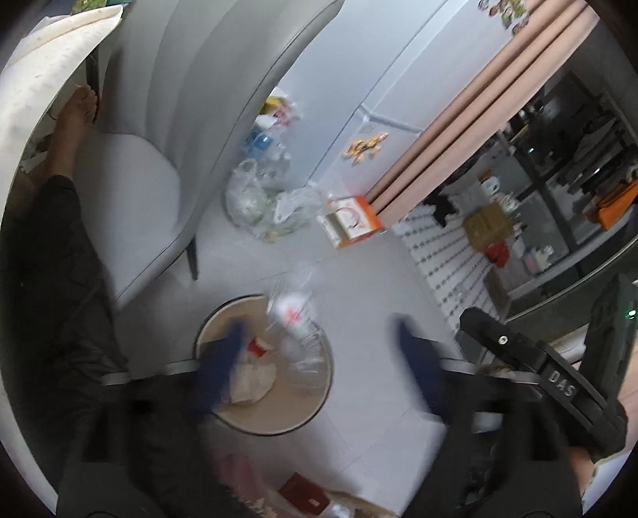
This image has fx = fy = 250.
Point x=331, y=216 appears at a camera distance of 112 centimetres.
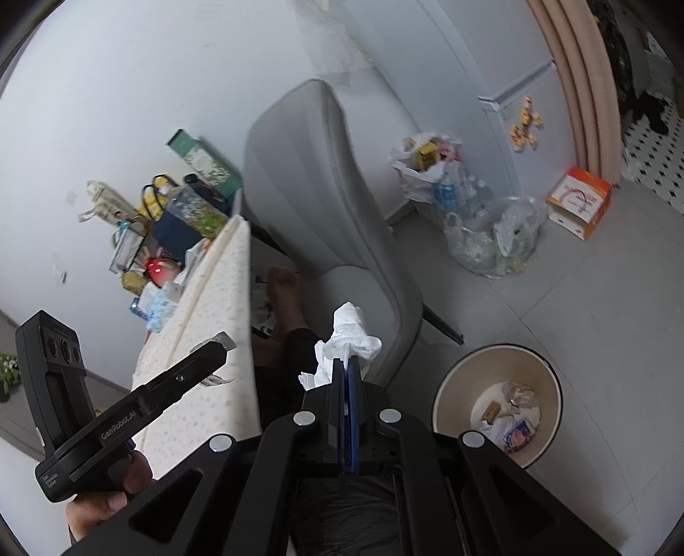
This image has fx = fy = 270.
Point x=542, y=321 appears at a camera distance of 71 centimetres.
